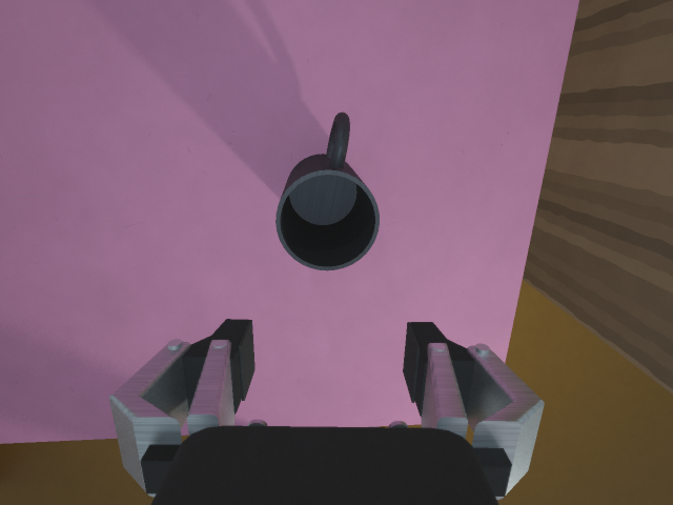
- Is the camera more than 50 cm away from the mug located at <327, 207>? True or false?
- false
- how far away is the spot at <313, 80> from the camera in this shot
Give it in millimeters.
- 316 mm
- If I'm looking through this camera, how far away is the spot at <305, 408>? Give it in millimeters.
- 440 mm
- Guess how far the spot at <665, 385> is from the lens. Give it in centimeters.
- 54.5 cm
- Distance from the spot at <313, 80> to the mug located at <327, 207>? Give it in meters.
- 0.112 m
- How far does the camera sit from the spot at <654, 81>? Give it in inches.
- 21.9 in
